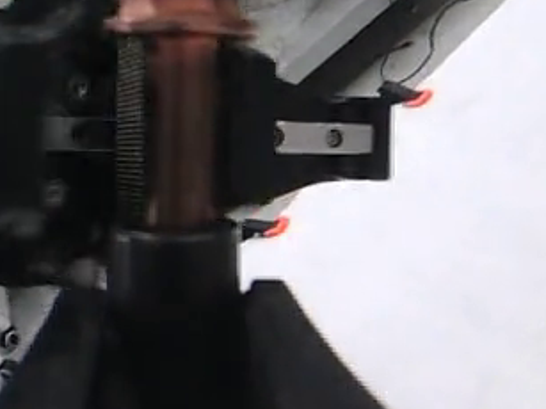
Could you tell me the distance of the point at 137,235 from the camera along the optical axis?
0.350 ft

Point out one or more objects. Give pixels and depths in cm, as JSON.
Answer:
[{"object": "black sleeve", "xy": [169, 374], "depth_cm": 10.6}]

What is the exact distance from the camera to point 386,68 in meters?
2.60

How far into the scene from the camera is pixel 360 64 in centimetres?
271.8

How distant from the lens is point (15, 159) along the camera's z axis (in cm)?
13.7

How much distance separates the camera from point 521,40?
0.70 metres

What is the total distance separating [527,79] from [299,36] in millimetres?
2120

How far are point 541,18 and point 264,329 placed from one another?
25.85 inches

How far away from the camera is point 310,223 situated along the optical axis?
69.0cm

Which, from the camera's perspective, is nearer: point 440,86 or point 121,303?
point 121,303

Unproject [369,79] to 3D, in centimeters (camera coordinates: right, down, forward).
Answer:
(28.4, -37.1, 261.5)

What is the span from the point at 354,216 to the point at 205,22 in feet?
1.83

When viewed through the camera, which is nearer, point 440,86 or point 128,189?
point 128,189

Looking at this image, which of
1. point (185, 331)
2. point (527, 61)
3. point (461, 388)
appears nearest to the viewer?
point (185, 331)

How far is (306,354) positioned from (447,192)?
529 millimetres

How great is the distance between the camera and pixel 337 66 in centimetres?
281.8

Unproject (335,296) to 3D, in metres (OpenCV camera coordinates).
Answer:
(0.040, 0.060, 0.604)

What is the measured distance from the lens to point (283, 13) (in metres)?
2.79
